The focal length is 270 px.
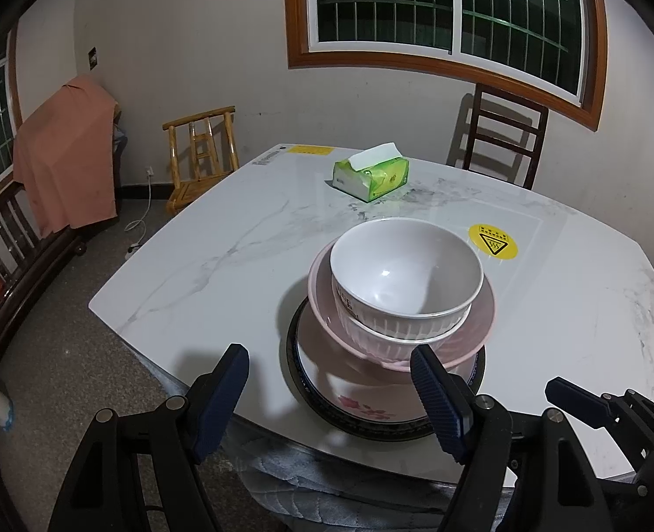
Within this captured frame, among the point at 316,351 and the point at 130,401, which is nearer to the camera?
the point at 316,351

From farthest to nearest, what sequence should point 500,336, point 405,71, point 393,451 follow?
point 405,71
point 500,336
point 393,451

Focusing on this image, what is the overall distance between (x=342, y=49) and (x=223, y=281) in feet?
3.912

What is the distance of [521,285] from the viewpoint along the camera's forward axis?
0.325 meters

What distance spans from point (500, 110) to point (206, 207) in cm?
121.4

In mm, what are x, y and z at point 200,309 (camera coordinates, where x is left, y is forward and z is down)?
(163, 315, 55)

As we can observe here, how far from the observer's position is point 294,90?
111.6cm

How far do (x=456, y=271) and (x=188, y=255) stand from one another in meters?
0.384

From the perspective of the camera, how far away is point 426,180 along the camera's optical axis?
1.865 feet

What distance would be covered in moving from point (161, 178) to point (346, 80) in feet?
5.188

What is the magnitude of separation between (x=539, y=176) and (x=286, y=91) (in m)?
1.322

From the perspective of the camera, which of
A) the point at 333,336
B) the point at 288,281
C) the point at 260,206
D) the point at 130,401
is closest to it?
the point at 333,336

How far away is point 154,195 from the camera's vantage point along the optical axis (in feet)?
6.052

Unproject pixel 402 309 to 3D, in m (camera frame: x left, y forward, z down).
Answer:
(-0.067, 0.228, 0.038)

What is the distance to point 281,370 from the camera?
0.254 metres

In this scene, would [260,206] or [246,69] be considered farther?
[246,69]

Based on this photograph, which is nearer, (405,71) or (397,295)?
(397,295)

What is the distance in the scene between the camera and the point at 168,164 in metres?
1.637

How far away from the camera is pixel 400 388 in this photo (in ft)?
0.728

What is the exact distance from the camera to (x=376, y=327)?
0.549 ft

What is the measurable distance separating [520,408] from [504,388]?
30mm

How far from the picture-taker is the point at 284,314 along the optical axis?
1.007ft

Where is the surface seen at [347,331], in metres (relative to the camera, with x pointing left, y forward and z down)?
(-0.015, 0.191, 0.047)
